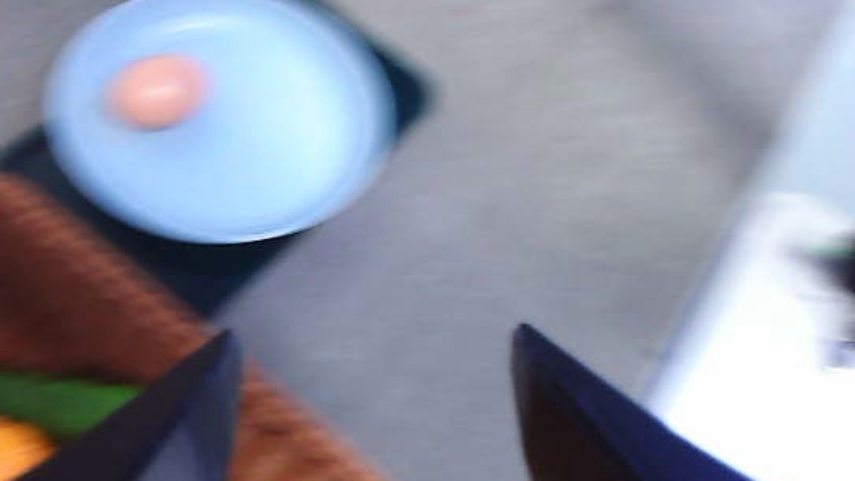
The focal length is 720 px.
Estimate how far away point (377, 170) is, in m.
0.486
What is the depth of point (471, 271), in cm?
45.9
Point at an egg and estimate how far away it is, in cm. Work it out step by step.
Location: (160, 87)
Edges: (110, 104), (205, 80)
Size in pixels = √((205 - 110)² + (104 - 80)²) = 98 px
True size ≈ 6.4 cm
Distance from the camera = focal length · true size / size in pixels = 720 · 6.4 / 98 = 47.0 cm
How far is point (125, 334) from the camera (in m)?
0.374
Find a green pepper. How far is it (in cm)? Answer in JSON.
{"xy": [65, 407], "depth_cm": 33.7}
